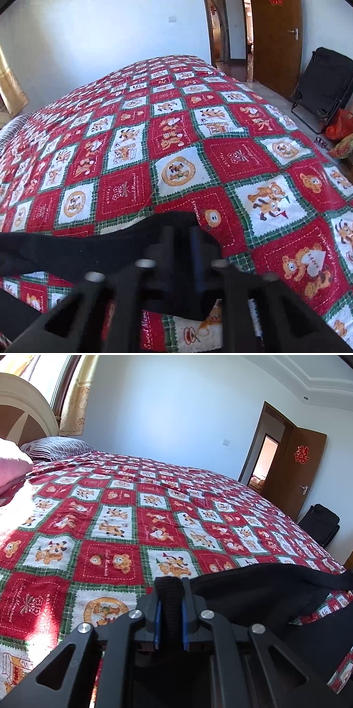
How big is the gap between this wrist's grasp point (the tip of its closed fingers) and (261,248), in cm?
8.5

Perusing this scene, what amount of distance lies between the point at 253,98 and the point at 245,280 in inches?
19.20

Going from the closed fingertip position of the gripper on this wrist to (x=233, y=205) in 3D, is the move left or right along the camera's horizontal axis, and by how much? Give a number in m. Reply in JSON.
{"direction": "right", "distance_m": 0.064}

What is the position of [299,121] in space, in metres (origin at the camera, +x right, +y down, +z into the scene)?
(1.287, -0.600, 1.333)

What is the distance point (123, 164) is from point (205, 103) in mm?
257

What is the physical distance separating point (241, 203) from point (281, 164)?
0.103m

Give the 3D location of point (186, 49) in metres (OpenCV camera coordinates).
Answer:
(0.117, -1.650, 1.710)

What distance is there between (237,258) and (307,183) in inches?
5.74

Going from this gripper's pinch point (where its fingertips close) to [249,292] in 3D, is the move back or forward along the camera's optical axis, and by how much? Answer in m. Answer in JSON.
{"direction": "back", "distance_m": 0.072}

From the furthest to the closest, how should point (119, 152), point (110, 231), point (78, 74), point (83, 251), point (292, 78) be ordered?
point (78, 74), point (292, 78), point (119, 152), point (110, 231), point (83, 251)

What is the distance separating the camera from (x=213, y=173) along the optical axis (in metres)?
0.232

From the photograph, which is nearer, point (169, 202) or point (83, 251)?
point (83, 251)

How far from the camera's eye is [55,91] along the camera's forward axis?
1650 mm

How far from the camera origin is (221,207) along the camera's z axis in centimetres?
19.0

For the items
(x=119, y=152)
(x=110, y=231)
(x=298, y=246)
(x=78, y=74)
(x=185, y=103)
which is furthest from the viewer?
(x=78, y=74)

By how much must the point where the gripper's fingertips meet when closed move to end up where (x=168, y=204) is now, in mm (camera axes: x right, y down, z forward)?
(-13, -8, 88)

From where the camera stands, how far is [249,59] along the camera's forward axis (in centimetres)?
306.0

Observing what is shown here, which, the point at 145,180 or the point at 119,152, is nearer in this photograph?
the point at 145,180

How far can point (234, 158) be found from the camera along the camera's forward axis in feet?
0.809

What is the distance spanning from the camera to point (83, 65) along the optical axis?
61.32 inches

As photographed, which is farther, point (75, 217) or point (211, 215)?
point (75, 217)

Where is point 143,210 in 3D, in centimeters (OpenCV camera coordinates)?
(-4.5, 4.6, 21.9)

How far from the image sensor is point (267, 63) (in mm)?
1745

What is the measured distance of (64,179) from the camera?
30.7 cm

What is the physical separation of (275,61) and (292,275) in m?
2.543

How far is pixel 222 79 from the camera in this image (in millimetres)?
534

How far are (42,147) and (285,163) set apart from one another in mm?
704
